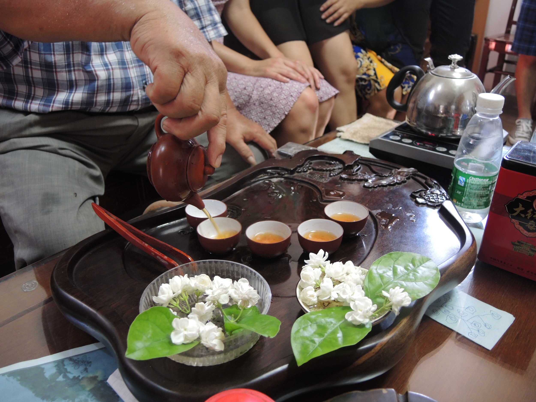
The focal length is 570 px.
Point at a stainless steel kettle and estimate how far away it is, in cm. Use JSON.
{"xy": [440, 97], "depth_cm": 102.6}
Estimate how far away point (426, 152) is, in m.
1.017
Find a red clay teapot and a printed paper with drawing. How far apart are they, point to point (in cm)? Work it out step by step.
Red clay teapot: pixel (178, 166), depth ≈ 71.2 cm
Printed paper with drawing: pixel (471, 317), depth ≈ 67.2 cm
Difference across the image ≈ 39.3 cm
Depth difference = 71.2 - 67.2 = 4.0 cm
Distance = √(difference across the image² + depth difference²) = √(39.3² + 4.0²) = 39.5 cm
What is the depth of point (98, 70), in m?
0.980
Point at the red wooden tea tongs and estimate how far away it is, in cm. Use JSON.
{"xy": [142, 239], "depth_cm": 76.5}
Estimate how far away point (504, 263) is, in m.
0.733
